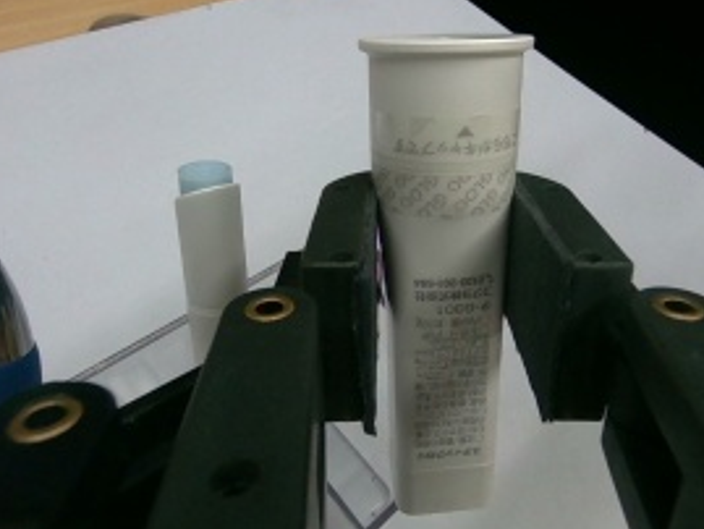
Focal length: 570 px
Work out how far the surface at column 273, row 399 is from the camera's viewpoint. Answer in m. Digits only.
=> 0.059
What's the distance to the surface at column 71, row 333 from the camera position, in m? Digits only.
=> 0.229
which is nearer, the surface at column 422, row 1 or the surface at column 341, row 336
=> surface at column 341, row 336
How much more distant from the viewpoint is the surface at column 189, row 66 than the surface at column 561, row 291, in m? Digits only.
=> 0.259
What's the distance from my viewpoint to the surface at column 61, row 56, in m? Digits only.
=> 0.318
Next, the distance between the surface at column 71, row 333 and the surface at column 61, row 56. Answer in m. Digits only.
=> 0.174
In the actual world, the surface at column 273, row 399 is how far from the surface at column 341, row 336, in m? Digits only.
=> 0.021
How far is it from the surface at column 561, row 291 over to the surface at column 422, row 1, in m? Digits only.
=> 0.413
